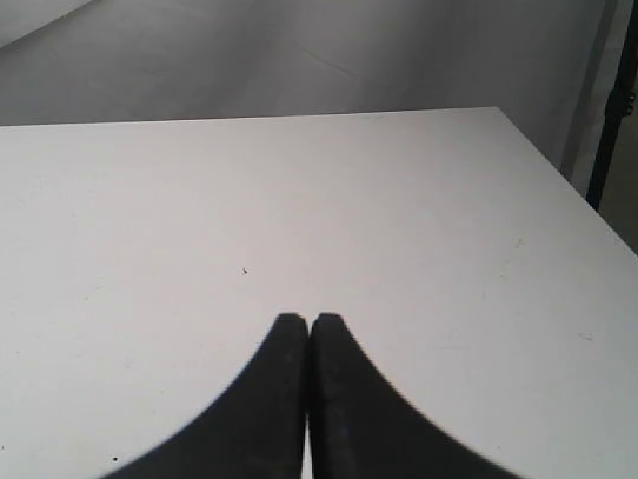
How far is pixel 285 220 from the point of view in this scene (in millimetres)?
496

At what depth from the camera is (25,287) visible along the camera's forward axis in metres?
0.418

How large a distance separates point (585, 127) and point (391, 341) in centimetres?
70.1

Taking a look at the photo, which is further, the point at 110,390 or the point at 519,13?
the point at 519,13

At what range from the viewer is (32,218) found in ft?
1.617

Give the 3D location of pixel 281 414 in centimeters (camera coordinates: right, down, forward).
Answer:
(-0.5, 2.3, 7.8)

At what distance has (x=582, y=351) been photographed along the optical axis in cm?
37.6

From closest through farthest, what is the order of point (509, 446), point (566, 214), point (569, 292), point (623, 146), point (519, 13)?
point (509, 446) < point (569, 292) < point (566, 214) < point (519, 13) < point (623, 146)

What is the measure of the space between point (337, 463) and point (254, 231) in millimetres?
421

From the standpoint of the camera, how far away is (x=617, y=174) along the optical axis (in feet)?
6.914

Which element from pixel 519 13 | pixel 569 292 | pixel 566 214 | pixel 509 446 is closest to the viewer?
pixel 509 446

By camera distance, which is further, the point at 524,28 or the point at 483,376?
the point at 524,28

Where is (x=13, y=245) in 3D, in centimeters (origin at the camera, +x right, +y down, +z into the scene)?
(-24.4, 0.5, 46.0)

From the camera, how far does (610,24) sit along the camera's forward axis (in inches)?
33.07

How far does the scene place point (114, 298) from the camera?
1.345 feet

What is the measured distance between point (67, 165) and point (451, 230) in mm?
378

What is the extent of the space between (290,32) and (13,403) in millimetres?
657

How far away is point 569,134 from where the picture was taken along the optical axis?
3.152 ft

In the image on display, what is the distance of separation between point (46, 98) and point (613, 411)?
84.3 centimetres

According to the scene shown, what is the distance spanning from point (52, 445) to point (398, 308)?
0.227m

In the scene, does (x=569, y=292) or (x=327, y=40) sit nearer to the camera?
(x=569, y=292)

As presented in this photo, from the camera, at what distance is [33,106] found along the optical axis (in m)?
0.873

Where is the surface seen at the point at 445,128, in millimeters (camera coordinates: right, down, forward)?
(142, -124, 654)
